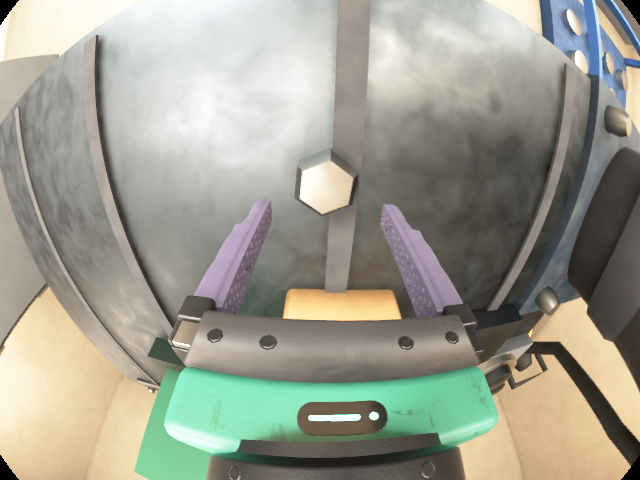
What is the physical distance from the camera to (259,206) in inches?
5.88

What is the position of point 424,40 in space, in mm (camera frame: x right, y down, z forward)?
(107, -204, 158)

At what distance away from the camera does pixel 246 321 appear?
2.39 inches

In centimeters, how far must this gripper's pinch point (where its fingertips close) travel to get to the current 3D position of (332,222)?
9.6

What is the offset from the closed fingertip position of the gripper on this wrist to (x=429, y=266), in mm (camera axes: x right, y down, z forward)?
(47, 33, -66)

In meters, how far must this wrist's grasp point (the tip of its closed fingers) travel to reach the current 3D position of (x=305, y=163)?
0.072

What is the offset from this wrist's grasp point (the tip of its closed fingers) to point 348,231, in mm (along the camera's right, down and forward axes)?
(28, 11, 102)

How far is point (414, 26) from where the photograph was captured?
150 mm

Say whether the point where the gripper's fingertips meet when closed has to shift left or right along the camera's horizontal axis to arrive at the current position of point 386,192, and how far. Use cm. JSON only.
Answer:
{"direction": "right", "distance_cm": 7.0}

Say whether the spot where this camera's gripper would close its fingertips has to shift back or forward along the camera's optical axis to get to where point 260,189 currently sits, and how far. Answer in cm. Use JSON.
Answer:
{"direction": "forward", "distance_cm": 8.4}

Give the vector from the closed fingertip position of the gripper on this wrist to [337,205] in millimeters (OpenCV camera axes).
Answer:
(12, -14, 63)

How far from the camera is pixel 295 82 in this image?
19.0 cm

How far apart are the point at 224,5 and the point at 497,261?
1.684 feet

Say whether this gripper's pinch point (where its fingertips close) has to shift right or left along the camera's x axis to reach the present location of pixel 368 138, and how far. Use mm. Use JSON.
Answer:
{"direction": "right", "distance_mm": 45}

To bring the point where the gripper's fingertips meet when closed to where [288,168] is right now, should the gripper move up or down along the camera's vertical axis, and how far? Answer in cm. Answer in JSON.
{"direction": "up", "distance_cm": 5.6}

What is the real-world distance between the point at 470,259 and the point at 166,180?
44.2cm

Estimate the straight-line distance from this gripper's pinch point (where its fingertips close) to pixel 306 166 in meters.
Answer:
0.068

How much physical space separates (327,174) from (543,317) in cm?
358.0

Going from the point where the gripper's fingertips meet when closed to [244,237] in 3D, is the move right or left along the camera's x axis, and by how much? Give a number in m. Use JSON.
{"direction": "left", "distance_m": 0.044}

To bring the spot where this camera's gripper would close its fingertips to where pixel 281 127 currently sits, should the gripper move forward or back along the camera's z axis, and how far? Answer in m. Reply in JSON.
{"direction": "forward", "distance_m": 0.048}
